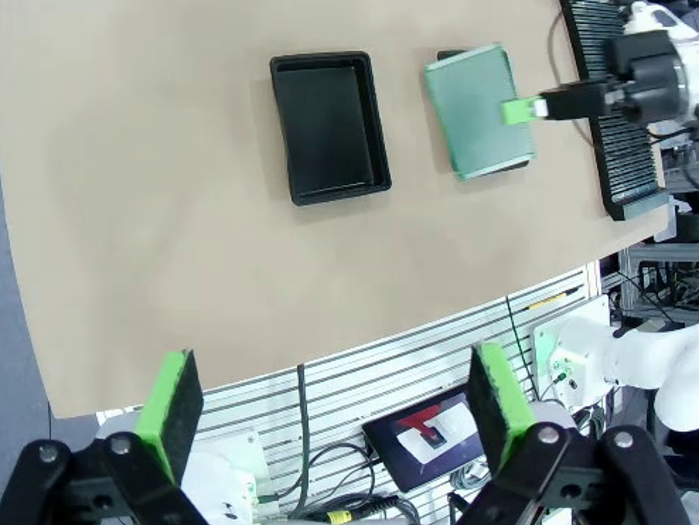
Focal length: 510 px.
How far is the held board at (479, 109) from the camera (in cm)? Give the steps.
Physical size ~ 18.7 cm
Edges: (461, 52), (500, 170)
Size in the image = sqrt((500 - 461)**2 + (170 - 52)**2) = 124 px
Distance = focal length * physical size / size in the image = 510 * 18.7 / 124 = 76.9 cm
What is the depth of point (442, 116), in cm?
73.6
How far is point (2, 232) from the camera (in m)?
1.221
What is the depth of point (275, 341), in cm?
63.0
